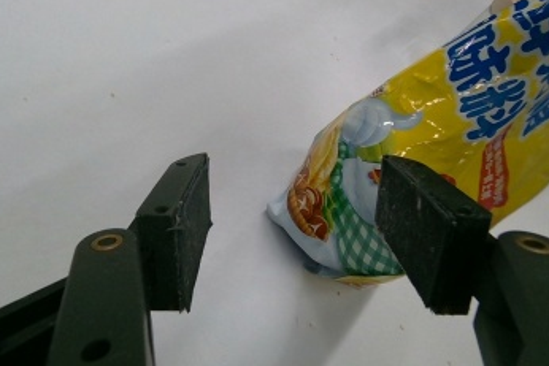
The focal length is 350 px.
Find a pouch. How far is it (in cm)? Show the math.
Pixel: (433, 129)
Edge pixels: (407, 69), (513, 211)
Size in the image = √((513 − 407)² + (211 − 69)²) = 177 px
True size ≈ 7.0 cm
Depth = focal length × true size ÷ size in the image = 350 × 7.0 ÷ 177 = 13.8 cm
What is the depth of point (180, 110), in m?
0.215
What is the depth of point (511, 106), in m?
0.121
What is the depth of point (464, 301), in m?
0.076
